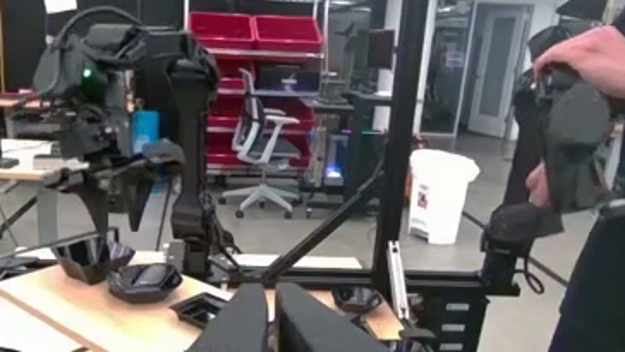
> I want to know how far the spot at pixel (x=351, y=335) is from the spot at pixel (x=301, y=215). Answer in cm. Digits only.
414.2
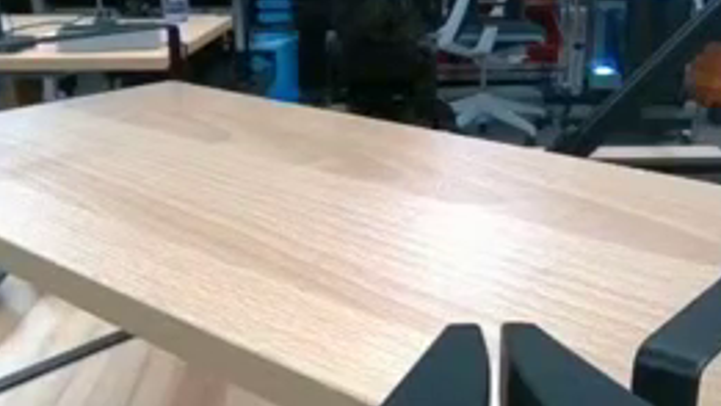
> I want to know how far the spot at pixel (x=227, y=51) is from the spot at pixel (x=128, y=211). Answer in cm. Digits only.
207.0
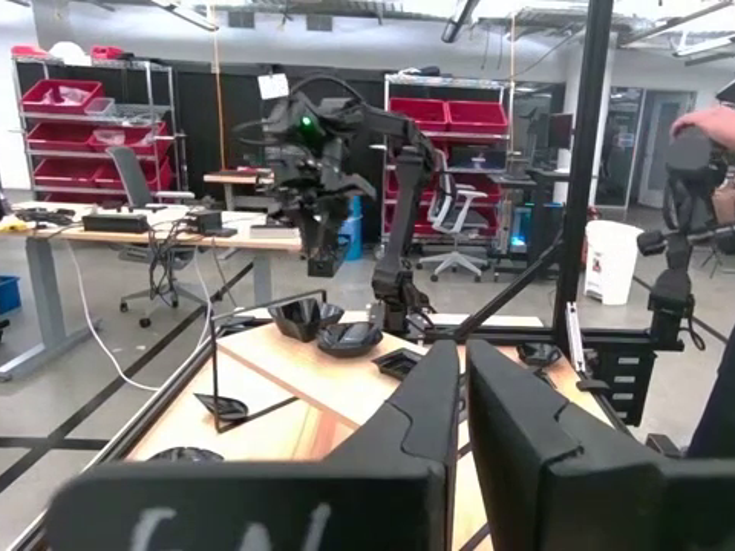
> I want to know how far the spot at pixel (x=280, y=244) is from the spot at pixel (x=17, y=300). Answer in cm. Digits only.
219.9
